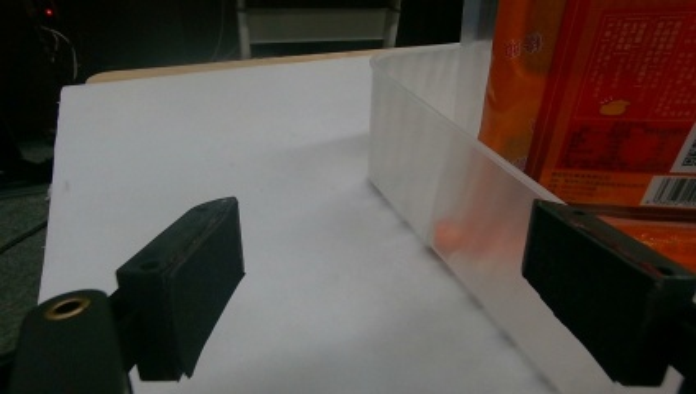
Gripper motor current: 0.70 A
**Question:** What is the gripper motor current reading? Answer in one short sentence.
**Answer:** The gripper motor current is 0.70 A.

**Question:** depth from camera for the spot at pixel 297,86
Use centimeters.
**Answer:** 39.0 centimeters.

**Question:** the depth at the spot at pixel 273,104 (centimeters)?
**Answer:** 35.5 centimeters.

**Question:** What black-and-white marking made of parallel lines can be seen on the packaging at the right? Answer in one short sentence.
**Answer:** There is a barcode near the bottom of the packaging.

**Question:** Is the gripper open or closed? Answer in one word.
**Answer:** Open

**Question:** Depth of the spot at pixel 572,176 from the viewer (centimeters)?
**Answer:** 19.2 centimeters.

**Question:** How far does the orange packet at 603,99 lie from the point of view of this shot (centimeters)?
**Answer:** 17.3 centimeters.

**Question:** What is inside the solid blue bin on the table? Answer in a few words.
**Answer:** The bin is translucent white, not blue.

